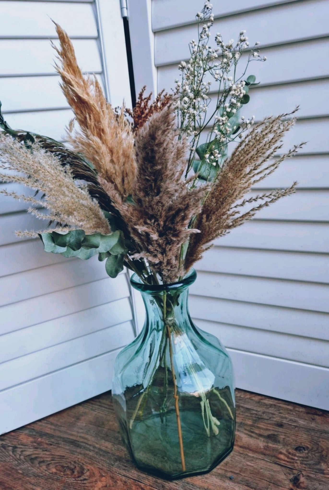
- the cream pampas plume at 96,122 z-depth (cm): 84.5
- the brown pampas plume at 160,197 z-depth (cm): 80.0
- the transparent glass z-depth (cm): 94.6
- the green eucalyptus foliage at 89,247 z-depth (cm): 86.0
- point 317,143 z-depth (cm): 100.3
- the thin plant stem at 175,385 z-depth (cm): 94.4
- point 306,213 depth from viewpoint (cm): 103.8
